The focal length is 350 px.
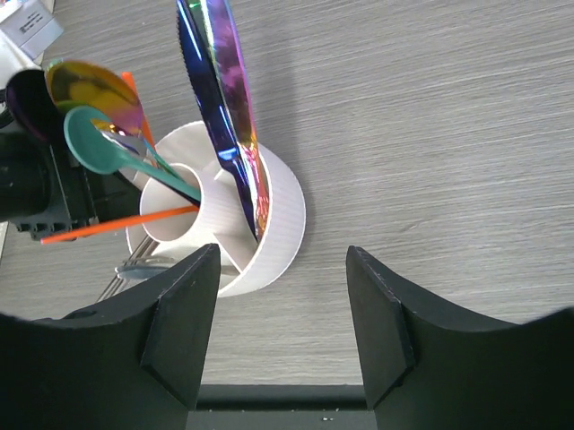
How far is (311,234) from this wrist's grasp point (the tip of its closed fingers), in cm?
21.4

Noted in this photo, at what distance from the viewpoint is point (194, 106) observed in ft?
1.345

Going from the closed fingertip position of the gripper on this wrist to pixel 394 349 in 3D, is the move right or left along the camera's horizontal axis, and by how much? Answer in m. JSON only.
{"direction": "right", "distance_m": 0.028}

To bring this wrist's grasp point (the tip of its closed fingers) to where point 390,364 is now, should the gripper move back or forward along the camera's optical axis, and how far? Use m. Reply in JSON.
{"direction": "back", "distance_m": 0.063}

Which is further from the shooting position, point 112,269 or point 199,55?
point 112,269

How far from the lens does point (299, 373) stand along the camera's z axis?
35.2cm

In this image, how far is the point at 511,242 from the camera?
31.5cm

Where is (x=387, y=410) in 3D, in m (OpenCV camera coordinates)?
(0.026, 0.051, 0.090)

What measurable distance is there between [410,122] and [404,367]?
31.4 centimetres

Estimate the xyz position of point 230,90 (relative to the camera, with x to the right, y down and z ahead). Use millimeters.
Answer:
(-39, -83, 232)

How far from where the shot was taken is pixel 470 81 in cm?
33.6

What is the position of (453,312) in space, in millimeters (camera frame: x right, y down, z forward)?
(39, 23, 82)

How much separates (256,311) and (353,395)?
0.411 feet

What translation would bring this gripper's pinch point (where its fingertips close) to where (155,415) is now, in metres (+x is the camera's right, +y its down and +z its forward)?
(-0.028, 0.029, -0.068)

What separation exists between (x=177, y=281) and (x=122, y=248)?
35.5cm

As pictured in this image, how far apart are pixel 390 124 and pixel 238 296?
0.238 metres

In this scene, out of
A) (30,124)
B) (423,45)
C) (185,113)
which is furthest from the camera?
(185,113)

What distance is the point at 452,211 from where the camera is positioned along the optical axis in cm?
33.0

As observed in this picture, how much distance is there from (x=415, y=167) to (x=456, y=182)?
0.130ft

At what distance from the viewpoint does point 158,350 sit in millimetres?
80

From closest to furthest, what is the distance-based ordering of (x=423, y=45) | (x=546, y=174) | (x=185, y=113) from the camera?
(x=546, y=174) < (x=423, y=45) < (x=185, y=113)

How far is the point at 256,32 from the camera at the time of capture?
15.68 inches

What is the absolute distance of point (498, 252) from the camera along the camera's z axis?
0.317 m

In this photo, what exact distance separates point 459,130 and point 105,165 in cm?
30.6

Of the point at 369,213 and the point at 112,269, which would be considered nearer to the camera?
the point at 369,213

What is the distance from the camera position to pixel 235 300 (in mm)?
376

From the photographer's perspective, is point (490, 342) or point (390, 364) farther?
point (390, 364)
